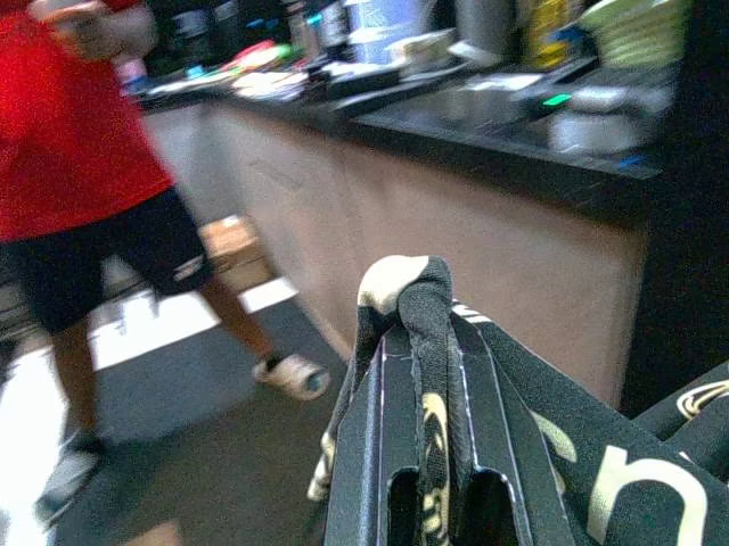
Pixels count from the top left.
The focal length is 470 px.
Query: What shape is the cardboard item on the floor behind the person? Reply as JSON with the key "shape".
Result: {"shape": "box-shaped"}
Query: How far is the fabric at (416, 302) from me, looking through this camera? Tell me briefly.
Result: 92 millimetres from the camera.
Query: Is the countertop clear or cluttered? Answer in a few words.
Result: Cluttered with items
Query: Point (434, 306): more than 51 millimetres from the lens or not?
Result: Yes.
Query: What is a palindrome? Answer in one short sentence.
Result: A palindrome is a word or phrase that reads the same forwards and backwards.
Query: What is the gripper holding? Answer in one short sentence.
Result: The gripper is holding a piece of black fabric with cream-coloured printing.
